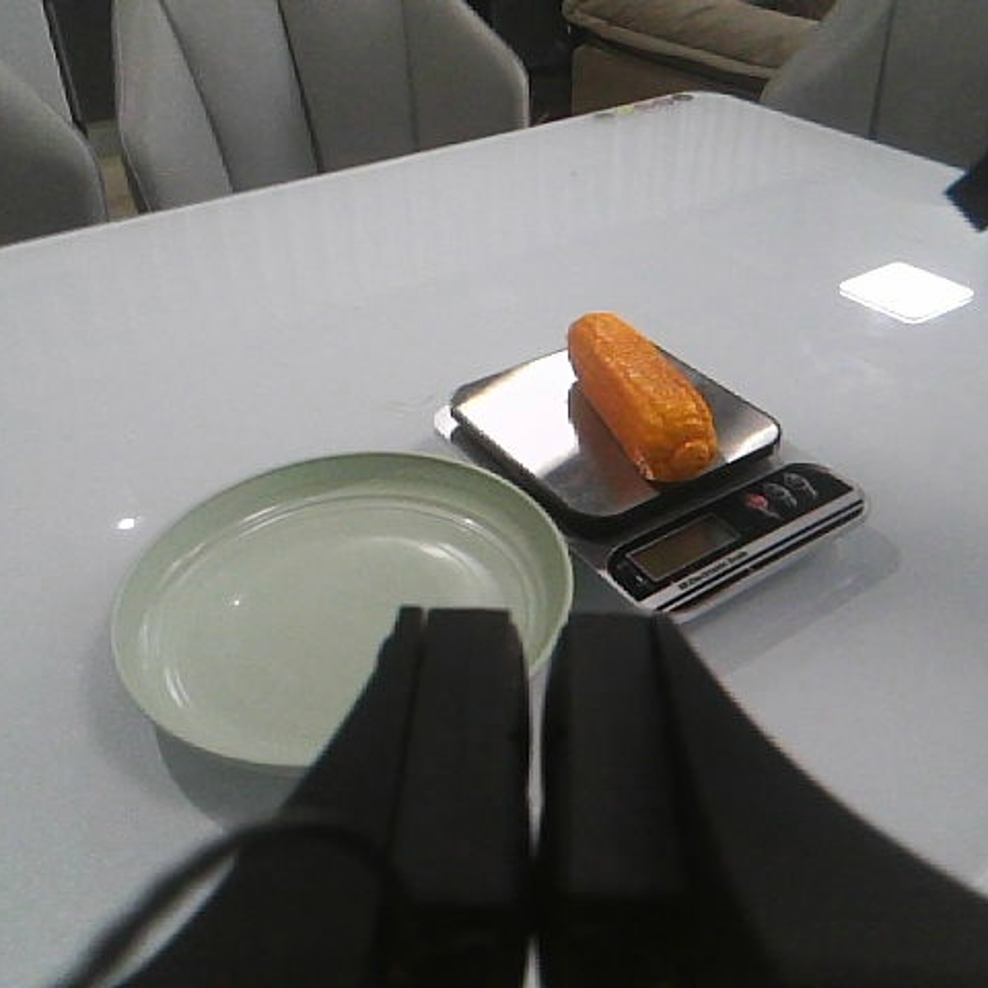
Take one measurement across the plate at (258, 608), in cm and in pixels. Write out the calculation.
Real span ≈ 19.3 cm
Opposite edges: (129, 687), (539, 510)
Span in the image = √((539 - 129)² + (687 - 510)²) = 447 px
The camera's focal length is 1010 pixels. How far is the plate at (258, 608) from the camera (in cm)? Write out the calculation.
Depth = focal length × real span / span in the image = 1010 × 19.3 / 447 = 43.6 cm
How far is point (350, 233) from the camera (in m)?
0.839
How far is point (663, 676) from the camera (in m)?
0.099
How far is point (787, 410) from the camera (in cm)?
61.5
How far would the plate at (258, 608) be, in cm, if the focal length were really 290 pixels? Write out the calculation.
Depth = focal length × real span / span in the image = 290 × 19.3 / 447 = 12.5 cm
